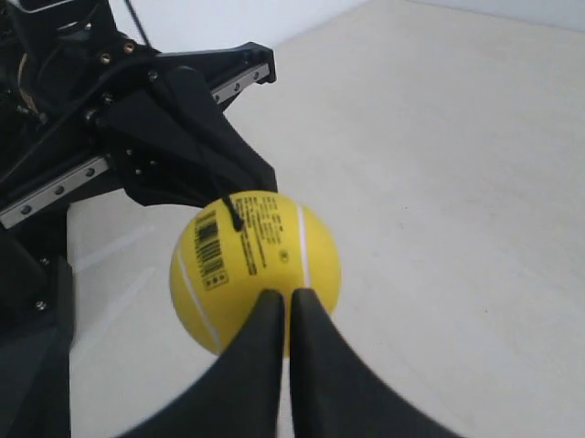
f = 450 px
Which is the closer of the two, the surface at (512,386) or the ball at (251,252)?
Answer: The ball at (251,252)
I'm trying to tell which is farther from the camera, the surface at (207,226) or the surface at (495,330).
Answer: The surface at (495,330)
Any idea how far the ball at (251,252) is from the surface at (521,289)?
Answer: 271 mm
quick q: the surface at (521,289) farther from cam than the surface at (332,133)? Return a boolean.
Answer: False
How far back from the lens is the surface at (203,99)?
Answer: 191 mm
